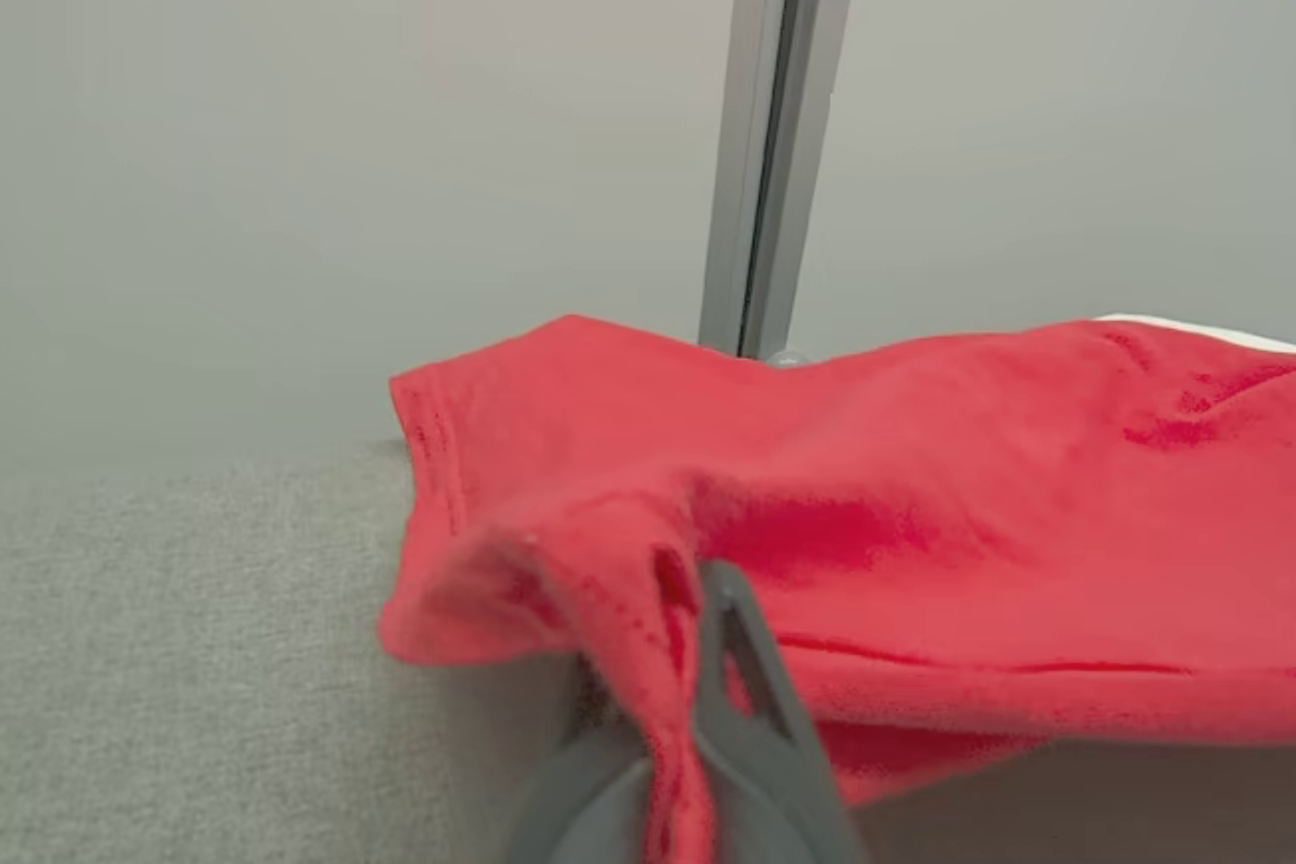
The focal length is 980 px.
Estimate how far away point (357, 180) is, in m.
0.506
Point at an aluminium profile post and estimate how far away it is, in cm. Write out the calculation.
Position in the image: (787, 78)
Edge pixels: (725, 82), (829, 101)
Size in the image = √((829 - 725)² + (101 - 82)²) = 106 px
Physical size ≈ 6.2 cm
Depth = focal length × physical size / size in the image = 980 × 6.2 / 106 = 57.3 cm
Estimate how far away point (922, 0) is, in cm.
53.6
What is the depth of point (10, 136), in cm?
44.9
